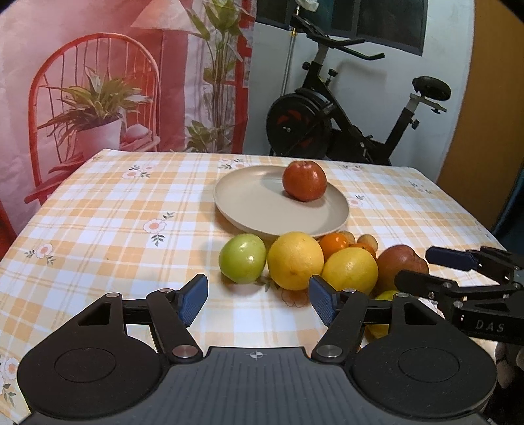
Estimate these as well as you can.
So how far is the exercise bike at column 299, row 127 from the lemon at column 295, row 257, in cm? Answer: About 133 cm apart.
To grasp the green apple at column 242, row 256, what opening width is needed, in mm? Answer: roughly 45 mm
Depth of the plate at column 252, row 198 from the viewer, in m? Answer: It's 0.37 m away.
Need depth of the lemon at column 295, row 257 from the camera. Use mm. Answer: 215 mm or so.
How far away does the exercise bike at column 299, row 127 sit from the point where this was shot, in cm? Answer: That's 138 cm.
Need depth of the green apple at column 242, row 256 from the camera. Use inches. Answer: 9 in from the camera.
